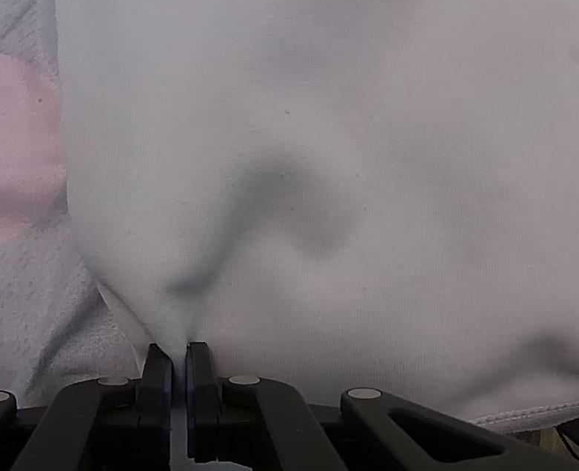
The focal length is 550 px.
**What's the distance between the pale garment at pixel 401,42 and pixel 425,166?
(1) 0.9 inches
(2) 0.5 inches
(3) 1.5 inches
(4) 0.3 inches**
(3)

**What's the distance between pixel 27,338 and pixel 187,171?
(1) 6.1 inches
(2) 1.7 inches
(3) 3.2 inches**
(3)

**What's the distance between pixel 230,103 and pixel 120,18?
(1) 2.4 inches
(2) 5.1 inches
(3) 3.5 inches
(4) 1.7 inches**
(4)

**What's the distance between pixel 56,320 and pixel 431,229?
(1) 6.8 inches
(2) 4.7 inches**
(2)

**Between pixel 56,320 and pixel 230,103, which is further from where the shot was taken?
(1) pixel 230,103
(2) pixel 56,320**
(2)

**Find the distance between pixel 425,166 and the camera.
(1) 1.4 inches
(2) 6.0 inches
(3) 2.9 inches**
(2)

